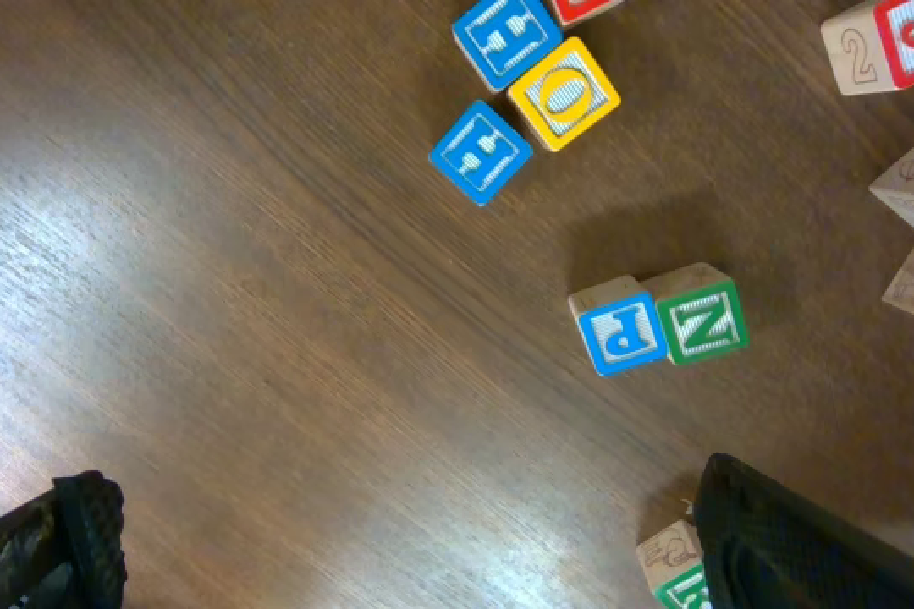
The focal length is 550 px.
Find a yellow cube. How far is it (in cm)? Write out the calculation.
Location: (562, 93)
Edges: (540, 63), (588, 128)
Size in pixels = √((588 - 540)² + (128 - 63)²) = 81 px
Actual size ≈ 3.0 cm
Depth = focal length × actual size / size in pixels = 550 × 3.0 / 81 = 20.4 cm
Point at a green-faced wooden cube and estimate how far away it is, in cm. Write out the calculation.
Location: (693, 293)
Edges: (683, 267), (713, 357)
Size in pixels = √((713 - 683)² + (357 - 267)²) = 95 px
Actual size ≈ 4.0 cm
Depth = focal length × actual size / size in pixels = 550 × 4.0 / 95 = 23.2 cm
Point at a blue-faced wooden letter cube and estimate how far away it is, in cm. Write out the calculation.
Location: (479, 154)
Edges: (453, 182), (507, 124)
Size in pixels = √((507 - 453)² + (182 - 124)²) = 79 px
Actual size ≈ 3.0 cm
Depth = focal length × actual size / size in pixels = 550 × 3.0 / 79 = 20.9 cm
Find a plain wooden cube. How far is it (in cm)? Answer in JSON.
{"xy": [901, 186], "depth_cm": 20.8}
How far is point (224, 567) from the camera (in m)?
0.343
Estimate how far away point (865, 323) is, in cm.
23.9
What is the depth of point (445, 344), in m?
0.274
